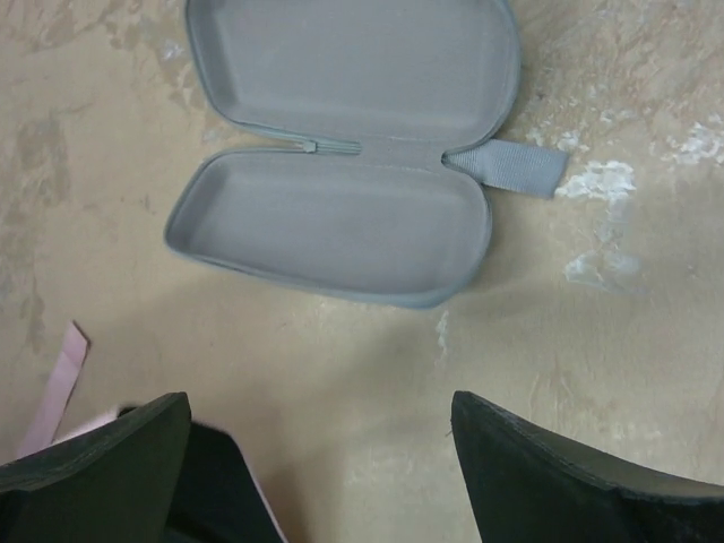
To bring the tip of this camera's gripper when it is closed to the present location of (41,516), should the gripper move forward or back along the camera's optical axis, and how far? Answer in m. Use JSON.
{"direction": "back", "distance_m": 0.079}

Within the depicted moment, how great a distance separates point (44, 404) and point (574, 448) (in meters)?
0.493

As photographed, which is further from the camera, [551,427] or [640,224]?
[551,427]

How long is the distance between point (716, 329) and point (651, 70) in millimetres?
110

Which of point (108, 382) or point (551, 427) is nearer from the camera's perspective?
point (551, 427)

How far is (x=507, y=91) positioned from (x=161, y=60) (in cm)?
24.2

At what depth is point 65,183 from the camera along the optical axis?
1.307 ft

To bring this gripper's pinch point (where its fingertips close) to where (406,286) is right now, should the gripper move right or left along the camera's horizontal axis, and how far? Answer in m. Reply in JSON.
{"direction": "right", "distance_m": 0.037}

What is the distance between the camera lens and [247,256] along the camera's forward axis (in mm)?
316

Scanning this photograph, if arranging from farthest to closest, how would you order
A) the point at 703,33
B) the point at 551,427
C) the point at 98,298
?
the point at 98,298 > the point at 551,427 > the point at 703,33

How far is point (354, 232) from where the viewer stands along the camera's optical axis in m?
0.280

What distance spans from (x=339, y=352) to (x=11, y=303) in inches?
14.41

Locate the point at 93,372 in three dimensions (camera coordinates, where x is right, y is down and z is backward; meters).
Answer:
(-0.230, 0.086, -0.400)

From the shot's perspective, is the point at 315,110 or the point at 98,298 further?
the point at 98,298

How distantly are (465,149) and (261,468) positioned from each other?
239mm

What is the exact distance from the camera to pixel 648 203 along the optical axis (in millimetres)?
217

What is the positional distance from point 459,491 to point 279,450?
11.8 cm

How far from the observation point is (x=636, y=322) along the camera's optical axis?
22.3 centimetres

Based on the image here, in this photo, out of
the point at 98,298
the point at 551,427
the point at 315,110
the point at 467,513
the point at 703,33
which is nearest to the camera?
the point at 703,33

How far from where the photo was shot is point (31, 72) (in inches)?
16.10

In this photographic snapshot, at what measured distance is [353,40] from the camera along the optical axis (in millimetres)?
271

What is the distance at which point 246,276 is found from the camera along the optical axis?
317mm

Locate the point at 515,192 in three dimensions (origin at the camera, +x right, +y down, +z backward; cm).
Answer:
(7.2, -3.7, -24.1)

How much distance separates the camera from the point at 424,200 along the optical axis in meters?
0.260

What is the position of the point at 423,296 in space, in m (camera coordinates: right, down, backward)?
(0.030, 0.013, -0.246)

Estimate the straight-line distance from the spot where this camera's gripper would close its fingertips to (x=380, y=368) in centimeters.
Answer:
13.8

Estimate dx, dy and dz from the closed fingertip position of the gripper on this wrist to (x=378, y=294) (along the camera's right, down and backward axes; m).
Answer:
(0.022, -0.026, -0.111)
